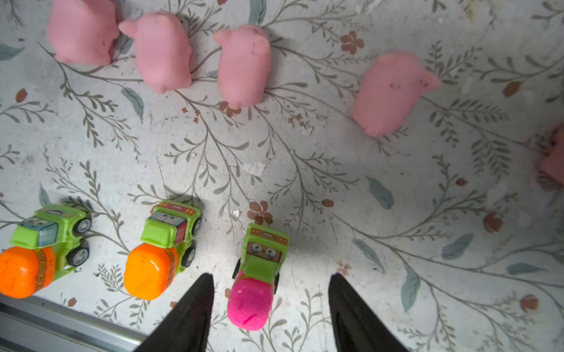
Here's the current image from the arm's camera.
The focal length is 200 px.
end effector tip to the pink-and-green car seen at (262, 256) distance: 2.3 centimetres
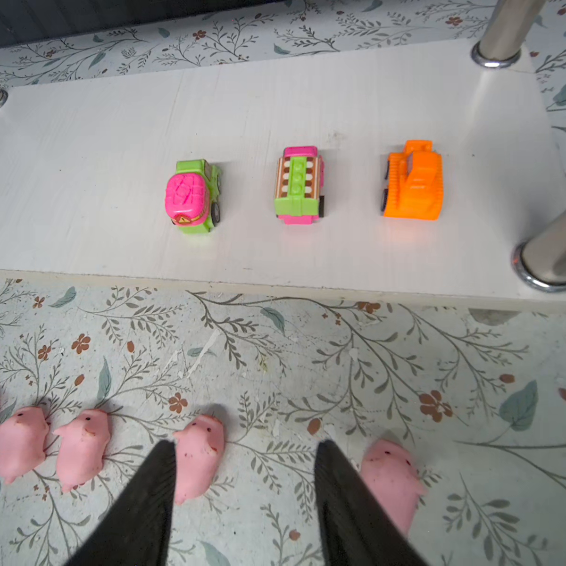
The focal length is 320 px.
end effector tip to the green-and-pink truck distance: 13.1 centimetres
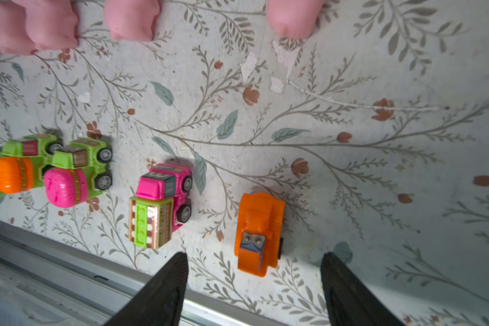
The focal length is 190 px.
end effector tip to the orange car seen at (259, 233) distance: 1.7 centimetres
